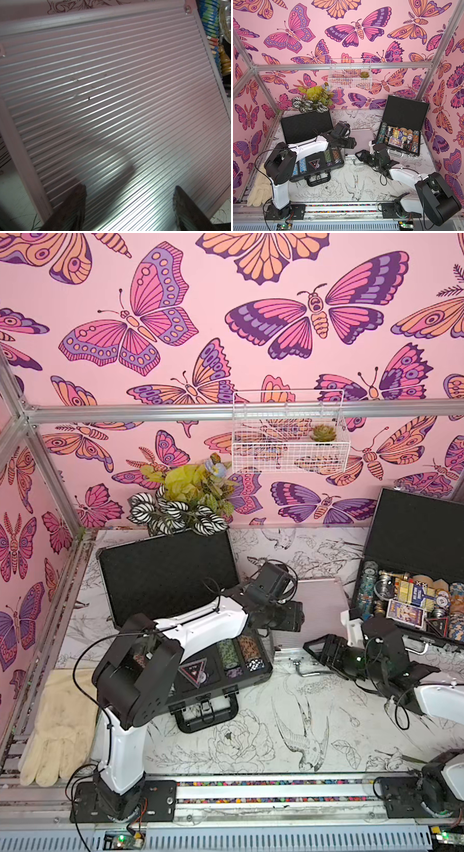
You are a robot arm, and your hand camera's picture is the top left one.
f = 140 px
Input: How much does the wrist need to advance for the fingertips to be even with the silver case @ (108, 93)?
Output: 4.5cm
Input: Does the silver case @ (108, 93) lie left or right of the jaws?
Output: left
